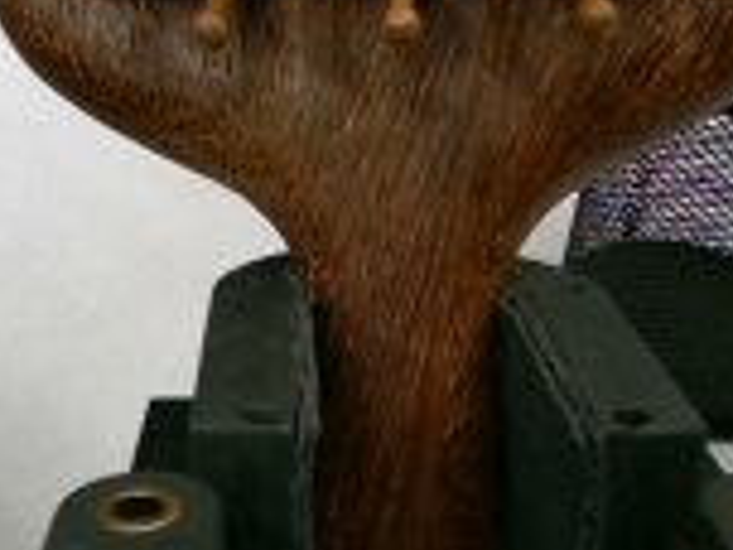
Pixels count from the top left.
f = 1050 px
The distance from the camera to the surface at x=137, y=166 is 0.368 m.
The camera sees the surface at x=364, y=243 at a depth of 0.088 m.
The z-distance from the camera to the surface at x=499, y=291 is 0.090 m.
